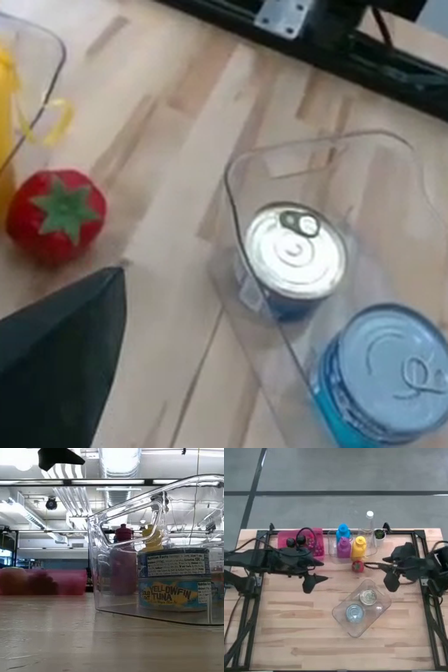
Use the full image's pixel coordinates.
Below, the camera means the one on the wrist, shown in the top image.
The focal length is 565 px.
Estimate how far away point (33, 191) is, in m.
0.38
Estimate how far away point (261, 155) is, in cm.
54.0
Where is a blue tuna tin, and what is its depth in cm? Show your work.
Location: (386, 376)
Opposite edges: (353, 315), (415, 438)
Apparent size = √((415 - 353)² + (438 - 315)²) = 138 px
Real size ≈ 8.3 cm
Distance from the camera = focal length · real size / apparent size = 565 · 8.3 / 138 = 34.0 cm
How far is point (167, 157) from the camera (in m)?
0.51
